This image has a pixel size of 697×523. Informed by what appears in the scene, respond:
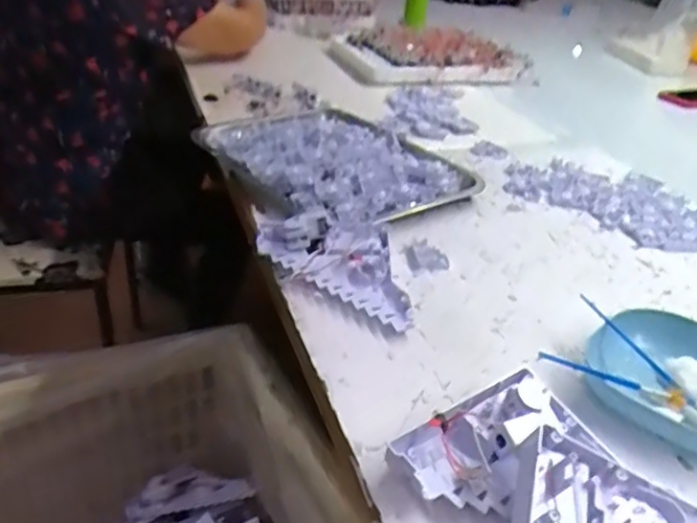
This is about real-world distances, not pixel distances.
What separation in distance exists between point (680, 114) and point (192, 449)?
3.746 ft

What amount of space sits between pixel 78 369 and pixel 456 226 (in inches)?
24.27

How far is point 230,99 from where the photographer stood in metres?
1.10

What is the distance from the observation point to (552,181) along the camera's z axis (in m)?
0.87

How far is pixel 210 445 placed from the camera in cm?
109.4

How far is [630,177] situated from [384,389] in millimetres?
585

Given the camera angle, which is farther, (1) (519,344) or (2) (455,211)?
(2) (455,211)

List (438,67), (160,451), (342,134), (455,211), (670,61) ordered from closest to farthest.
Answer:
(455,211) < (342,134) < (160,451) < (438,67) < (670,61)

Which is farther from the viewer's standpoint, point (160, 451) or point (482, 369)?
point (160, 451)

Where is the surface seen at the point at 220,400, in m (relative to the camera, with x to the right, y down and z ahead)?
(-0.214, 0.233, 1.083)

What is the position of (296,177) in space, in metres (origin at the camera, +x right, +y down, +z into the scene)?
(-0.062, -0.100, 0.775)

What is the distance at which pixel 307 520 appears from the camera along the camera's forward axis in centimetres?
90.4

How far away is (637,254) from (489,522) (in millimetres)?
444

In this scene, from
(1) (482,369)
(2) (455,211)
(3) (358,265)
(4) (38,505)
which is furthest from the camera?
(4) (38,505)

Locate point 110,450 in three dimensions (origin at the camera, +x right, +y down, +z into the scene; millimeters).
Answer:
(-402, 319, 1095)

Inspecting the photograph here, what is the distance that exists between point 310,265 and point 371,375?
5.83 inches

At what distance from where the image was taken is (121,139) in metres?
1.30

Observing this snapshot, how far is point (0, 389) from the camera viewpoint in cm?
94.4

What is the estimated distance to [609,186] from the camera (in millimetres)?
868

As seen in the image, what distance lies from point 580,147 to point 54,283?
3.108ft

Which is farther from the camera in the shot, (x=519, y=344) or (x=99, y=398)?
(x=99, y=398)

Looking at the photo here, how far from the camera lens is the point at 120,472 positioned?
111.6cm

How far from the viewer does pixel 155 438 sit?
1.10 m
